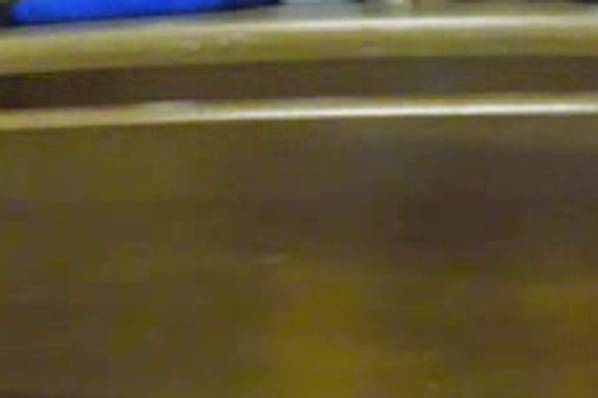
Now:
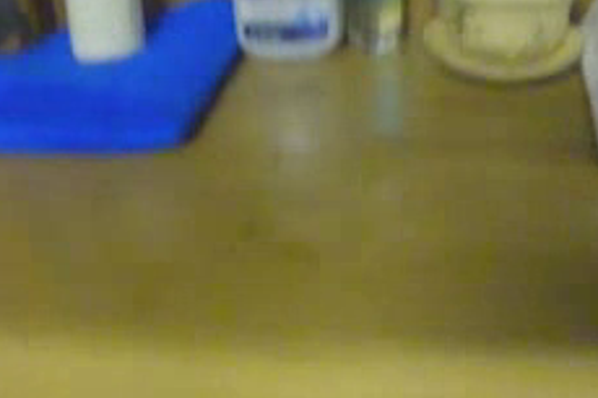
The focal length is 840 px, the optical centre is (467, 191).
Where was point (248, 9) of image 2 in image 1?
out of view
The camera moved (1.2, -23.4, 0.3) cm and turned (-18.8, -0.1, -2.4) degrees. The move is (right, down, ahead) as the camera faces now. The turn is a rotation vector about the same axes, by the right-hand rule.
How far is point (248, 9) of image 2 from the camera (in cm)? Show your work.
Same point in image 1: out of view, so can't triangulate
Depth ≈ 44.4 cm
